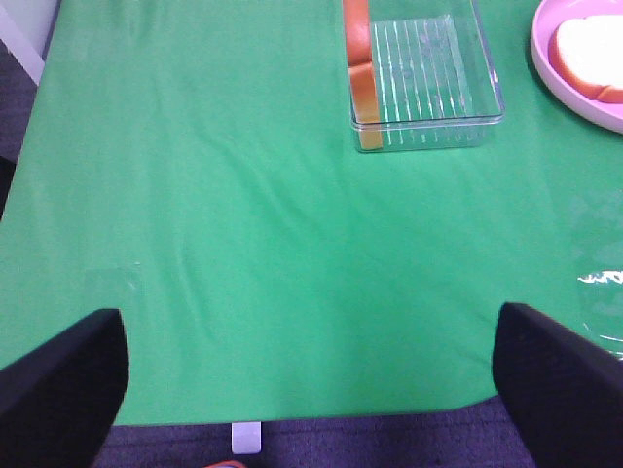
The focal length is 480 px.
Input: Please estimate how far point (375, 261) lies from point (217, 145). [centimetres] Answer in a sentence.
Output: Point (375, 261) and point (217, 145) sit about 19.2 centimetres from each other.
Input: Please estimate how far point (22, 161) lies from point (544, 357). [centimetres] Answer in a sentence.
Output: Point (22, 161) and point (544, 357) sit about 50.3 centimetres from each other.
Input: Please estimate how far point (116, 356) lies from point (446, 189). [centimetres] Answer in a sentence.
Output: Point (116, 356) and point (446, 189) sit about 37.2 centimetres from each other.
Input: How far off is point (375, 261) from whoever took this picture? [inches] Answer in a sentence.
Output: The distance between the lens and point (375, 261) is 16.1 inches.
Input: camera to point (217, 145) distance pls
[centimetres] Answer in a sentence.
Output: Looking through the camera, point (217, 145) is about 47.3 centimetres away.
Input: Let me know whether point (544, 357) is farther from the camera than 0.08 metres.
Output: yes
